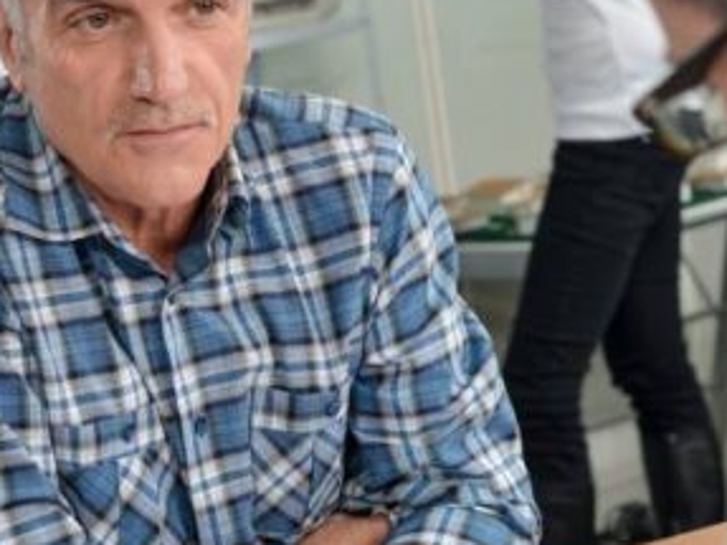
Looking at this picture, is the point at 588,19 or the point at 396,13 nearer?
the point at 588,19

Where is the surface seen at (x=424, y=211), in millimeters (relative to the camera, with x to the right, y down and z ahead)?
(46, -46, 1789)

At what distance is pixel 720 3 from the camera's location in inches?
33.5

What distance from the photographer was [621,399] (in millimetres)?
4615

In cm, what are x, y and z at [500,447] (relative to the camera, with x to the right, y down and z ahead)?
(10, 13, 176)

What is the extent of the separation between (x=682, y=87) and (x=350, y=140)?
0.89 meters

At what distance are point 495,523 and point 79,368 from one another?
1.01 feet

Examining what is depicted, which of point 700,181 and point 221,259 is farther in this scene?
point 700,181

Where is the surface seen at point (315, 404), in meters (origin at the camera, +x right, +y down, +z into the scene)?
(-0.03, 0.09, 1.70)

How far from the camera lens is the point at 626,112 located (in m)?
3.37

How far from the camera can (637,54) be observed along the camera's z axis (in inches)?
133

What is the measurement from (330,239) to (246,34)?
0.17m

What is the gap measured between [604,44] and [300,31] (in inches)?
27.9

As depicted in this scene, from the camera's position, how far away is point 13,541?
1.54 meters

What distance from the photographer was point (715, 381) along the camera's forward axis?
4352 millimetres

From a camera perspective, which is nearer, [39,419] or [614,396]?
[39,419]

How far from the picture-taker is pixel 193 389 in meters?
1.68

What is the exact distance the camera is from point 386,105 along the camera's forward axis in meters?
4.35

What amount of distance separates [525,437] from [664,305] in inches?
11.9

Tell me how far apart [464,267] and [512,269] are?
0.42ft

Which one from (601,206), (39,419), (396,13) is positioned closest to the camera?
(39,419)

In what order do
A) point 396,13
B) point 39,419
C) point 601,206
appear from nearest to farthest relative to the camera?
1. point 39,419
2. point 601,206
3. point 396,13

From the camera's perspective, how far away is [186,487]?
1669 millimetres
